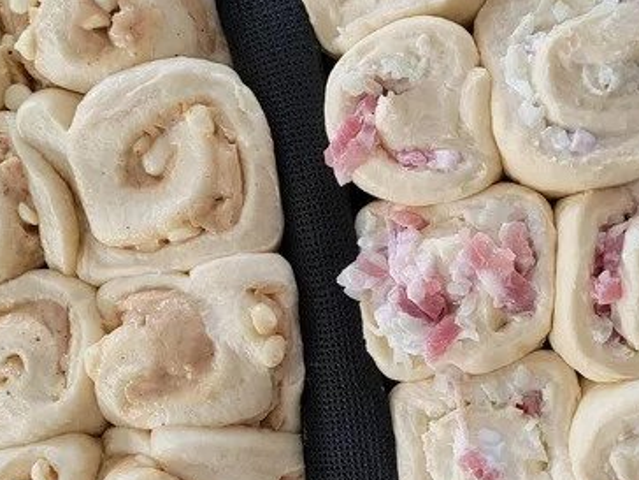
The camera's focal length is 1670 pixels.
estimated depth of the unbaked dough roll @ [162, 166] = 23.4 inches
the bacon piece @ [353, 141] depth (from camera) = 22.1 inches
the bacon piece @ [353, 141] to the unbaked dough roll @ [162, 166] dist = 3.0 inches
pixel [520, 25] / pixel [125, 436] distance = 8.0 inches
